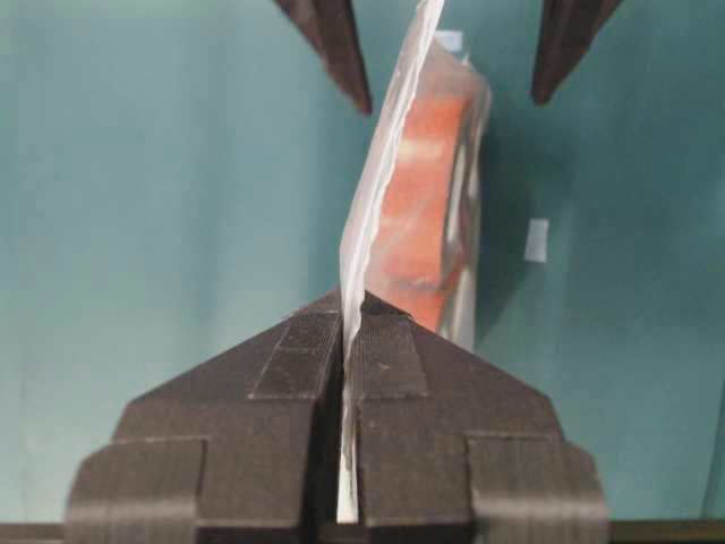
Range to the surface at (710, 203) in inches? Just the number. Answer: 12
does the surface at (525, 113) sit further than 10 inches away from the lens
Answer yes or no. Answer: yes
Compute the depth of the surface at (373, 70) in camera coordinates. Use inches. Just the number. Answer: 12
